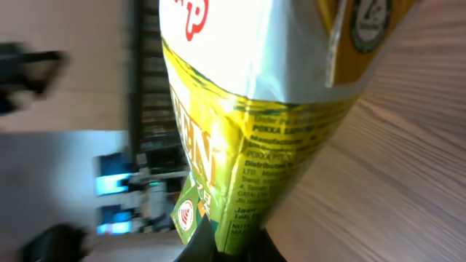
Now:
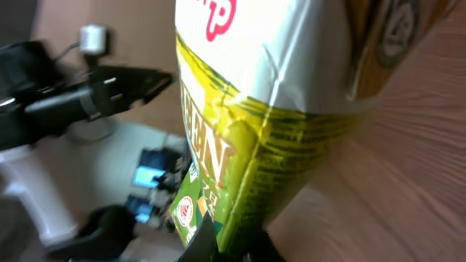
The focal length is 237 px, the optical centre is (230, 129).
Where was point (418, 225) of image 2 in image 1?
[368, 134]
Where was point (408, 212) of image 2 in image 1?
[357, 126]
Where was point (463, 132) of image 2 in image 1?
hidden
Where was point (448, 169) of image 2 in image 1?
[382, 69]
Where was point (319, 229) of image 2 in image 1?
hidden
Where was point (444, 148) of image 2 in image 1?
hidden
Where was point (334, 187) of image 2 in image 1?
hidden
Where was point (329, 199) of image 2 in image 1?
hidden
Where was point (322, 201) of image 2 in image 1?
hidden
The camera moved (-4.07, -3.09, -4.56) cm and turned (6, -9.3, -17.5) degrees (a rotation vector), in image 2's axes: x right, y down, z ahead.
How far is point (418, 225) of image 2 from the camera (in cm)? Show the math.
In image 1: (368, 134)
Lens distortion: small
Corrected for the turn = (368, 134) rotated by (-6, 9.3, 17.5) degrees = (415, 214)
Parallax in y = 214 - 225 = -11 px
Pixels from centre = 214 - 129 = 85 px
Depth = (focal length * move down - pixels from centre * move ahead) / parallax = (237 * (-3.09) - 85 * (-4.56)) / (-11) = (-732.33 - (-387.6)) / (-11) = -344.73 / (-11) = 31.3 cm
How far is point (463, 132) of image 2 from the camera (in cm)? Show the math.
In image 1: hidden, so can't triangulate
Estimated depth ~ 30.3 cm
